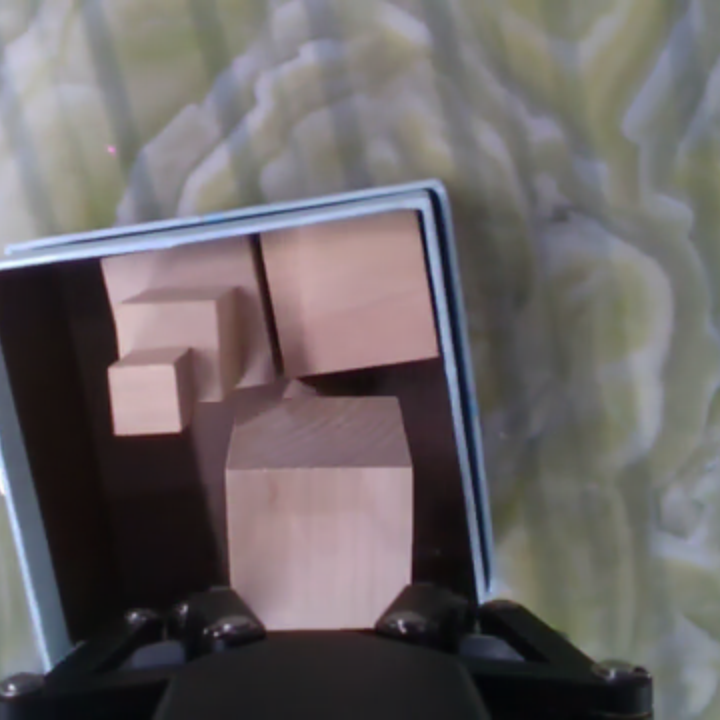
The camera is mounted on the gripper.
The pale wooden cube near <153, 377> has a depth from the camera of 241 millimeters.
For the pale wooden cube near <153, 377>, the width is 22 millimeters.
